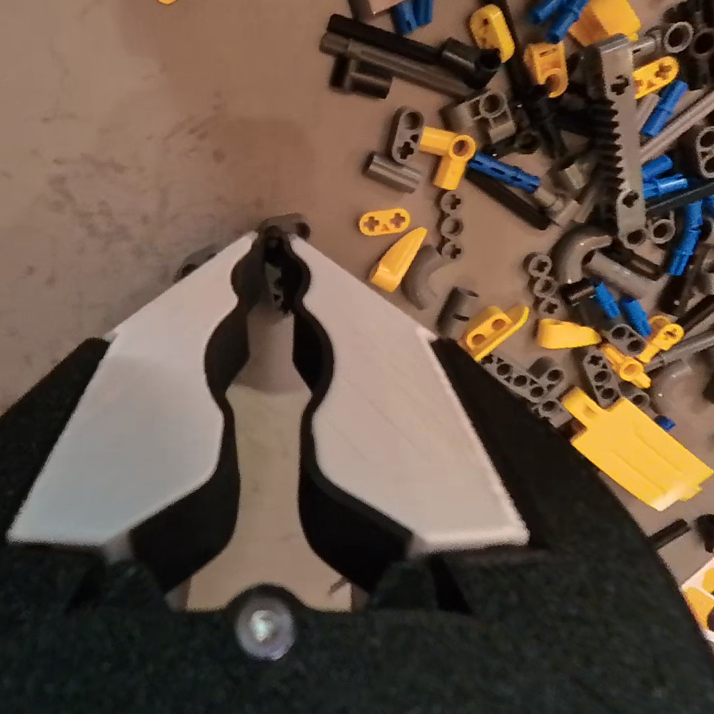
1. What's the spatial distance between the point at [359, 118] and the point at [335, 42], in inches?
0.9
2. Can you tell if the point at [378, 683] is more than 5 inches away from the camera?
No
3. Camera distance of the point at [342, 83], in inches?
5.4
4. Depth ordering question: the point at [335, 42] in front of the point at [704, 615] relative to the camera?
Yes
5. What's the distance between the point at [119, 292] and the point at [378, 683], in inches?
5.8
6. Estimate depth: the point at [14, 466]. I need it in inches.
2.7
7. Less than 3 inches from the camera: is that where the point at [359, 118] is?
No
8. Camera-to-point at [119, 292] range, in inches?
6.5
